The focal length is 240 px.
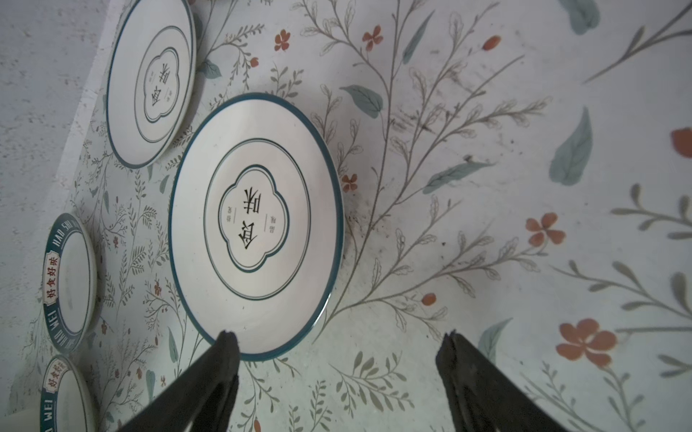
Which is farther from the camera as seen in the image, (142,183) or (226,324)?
(142,183)

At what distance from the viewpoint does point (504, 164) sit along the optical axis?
11.8 cm

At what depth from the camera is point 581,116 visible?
0.106 metres

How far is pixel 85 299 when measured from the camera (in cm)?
32.9

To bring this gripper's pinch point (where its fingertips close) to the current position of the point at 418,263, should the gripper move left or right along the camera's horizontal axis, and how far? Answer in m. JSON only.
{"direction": "right", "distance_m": 0.043}

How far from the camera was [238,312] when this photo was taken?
192 millimetres

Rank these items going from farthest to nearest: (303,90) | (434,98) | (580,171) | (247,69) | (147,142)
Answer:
(147,142) → (247,69) → (303,90) → (434,98) → (580,171)

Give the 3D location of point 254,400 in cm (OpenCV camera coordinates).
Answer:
(-7.0, 13.9, 18.8)

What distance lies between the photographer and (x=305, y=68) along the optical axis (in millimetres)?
179

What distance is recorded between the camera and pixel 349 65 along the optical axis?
0.161 meters

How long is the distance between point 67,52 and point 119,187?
0.729 ft

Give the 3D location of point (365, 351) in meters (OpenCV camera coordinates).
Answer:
(0.013, 0.081, 0.147)

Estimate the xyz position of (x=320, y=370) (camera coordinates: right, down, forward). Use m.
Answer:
(-0.016, 0.101, 0.162)

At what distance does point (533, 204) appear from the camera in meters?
0.112

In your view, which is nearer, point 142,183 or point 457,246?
point 457,246

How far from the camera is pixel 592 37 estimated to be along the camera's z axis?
0.105m

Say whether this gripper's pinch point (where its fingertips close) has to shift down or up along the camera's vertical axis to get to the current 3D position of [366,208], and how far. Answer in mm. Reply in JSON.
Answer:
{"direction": "up", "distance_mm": 51}

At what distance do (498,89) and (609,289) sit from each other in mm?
96

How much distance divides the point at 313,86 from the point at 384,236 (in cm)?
11.3

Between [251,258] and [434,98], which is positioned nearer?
[434,98]

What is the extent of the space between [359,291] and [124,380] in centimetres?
33.0

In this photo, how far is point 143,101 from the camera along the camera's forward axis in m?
0.281

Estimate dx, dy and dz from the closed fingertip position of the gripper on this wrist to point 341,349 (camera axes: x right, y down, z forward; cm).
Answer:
(-0.1, 3.3, 6.1)

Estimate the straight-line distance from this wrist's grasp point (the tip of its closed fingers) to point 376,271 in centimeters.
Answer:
5.8

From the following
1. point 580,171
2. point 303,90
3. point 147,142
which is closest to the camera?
point 580,171

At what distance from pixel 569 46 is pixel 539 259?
91mm

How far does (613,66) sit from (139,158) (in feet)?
1.215
